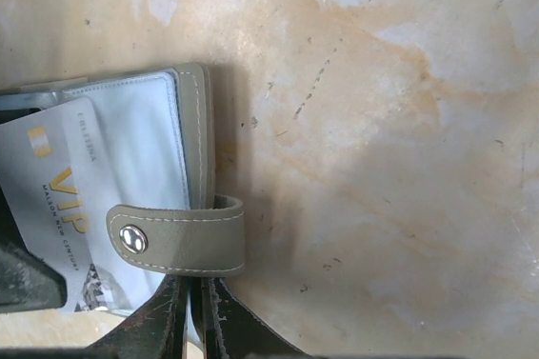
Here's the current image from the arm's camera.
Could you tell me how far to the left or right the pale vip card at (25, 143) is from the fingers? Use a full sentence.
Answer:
Centering the tool tip on the pale vip card at (25, 143) calls for a sideways translation of 6.7 centimeters left.
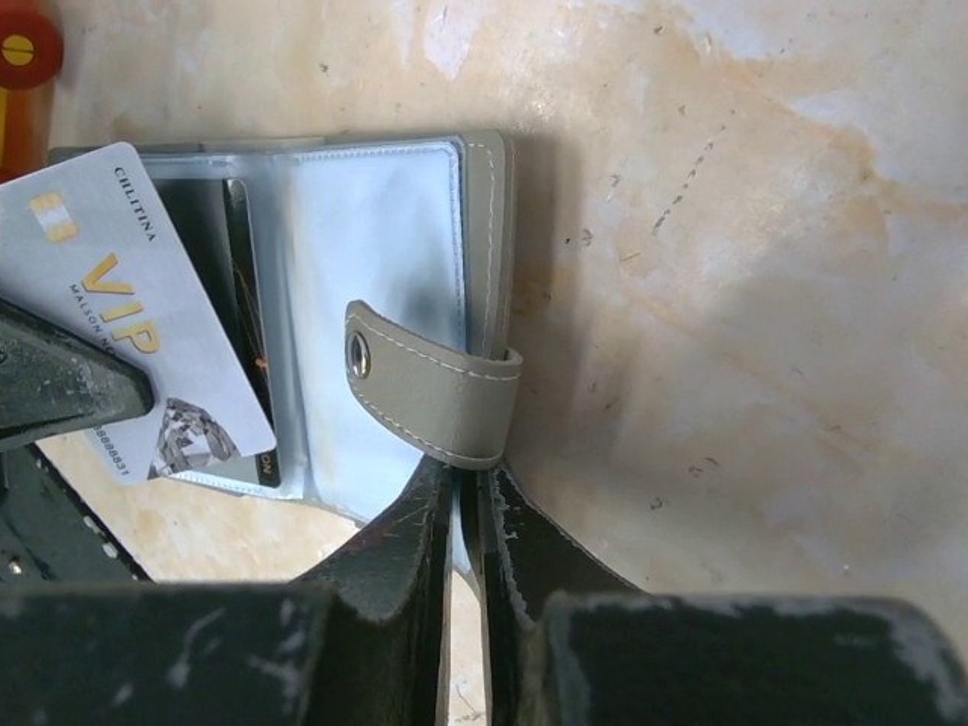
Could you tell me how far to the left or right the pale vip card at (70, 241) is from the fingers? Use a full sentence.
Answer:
Centering the tool tip on the pale vip card at (70, 241) calls for a sideways translation of 10.0 centimeters left.
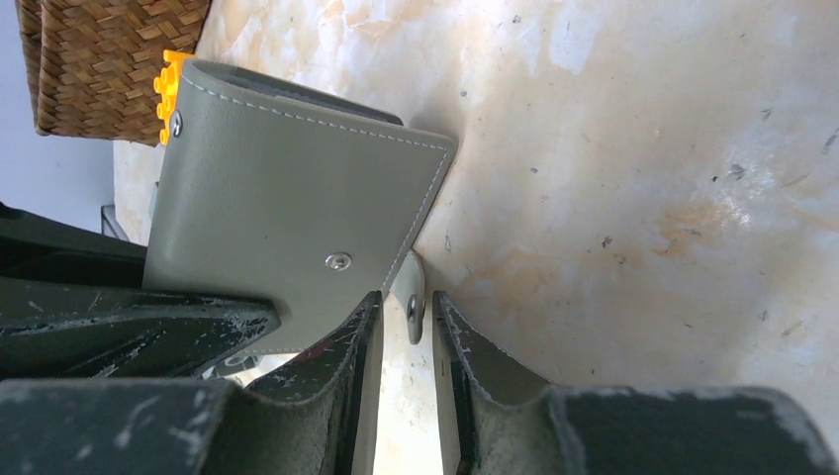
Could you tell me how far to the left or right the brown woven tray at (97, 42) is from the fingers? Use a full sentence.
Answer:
Centering the tool tip on the brown woven tray at (97, 42) calls for a sideways translation of 19.3 centimeters left.
